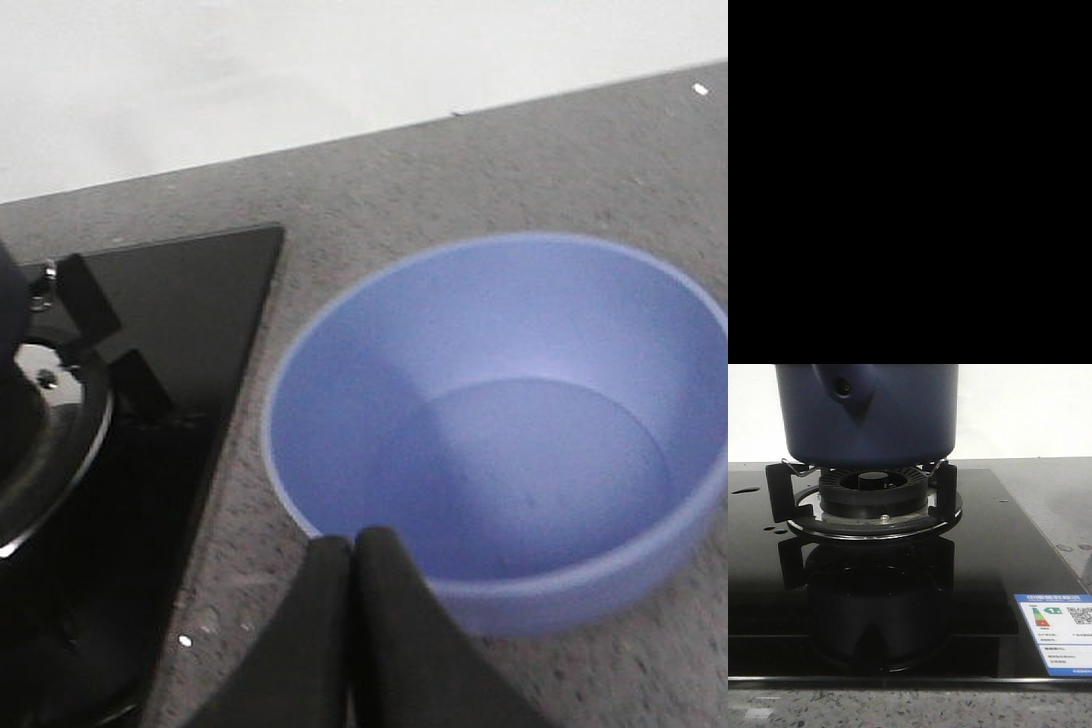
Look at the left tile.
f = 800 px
### Is the light blue bowl seen at <514, 425> to the gripper's left or to its right?
Right

### Along the approach axis, how far is the light blue bowl seen at <514, 425> ahead of the jaws?
Around 18.6 cm

